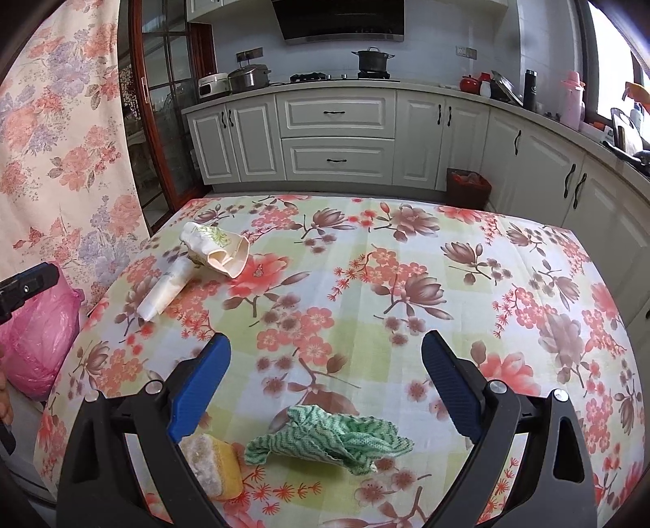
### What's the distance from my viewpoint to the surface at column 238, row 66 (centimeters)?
The camera is 155.0 cm from the surface at column 238, row 66.

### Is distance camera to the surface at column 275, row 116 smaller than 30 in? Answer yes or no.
No.

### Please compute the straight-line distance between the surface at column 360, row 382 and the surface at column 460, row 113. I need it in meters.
I'd say 1.573 m.

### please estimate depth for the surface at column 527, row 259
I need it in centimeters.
I'd estimate 27.4 cm.

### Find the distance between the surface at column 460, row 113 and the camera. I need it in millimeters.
About 1114 mm.

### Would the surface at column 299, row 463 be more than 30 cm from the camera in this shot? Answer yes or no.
No.

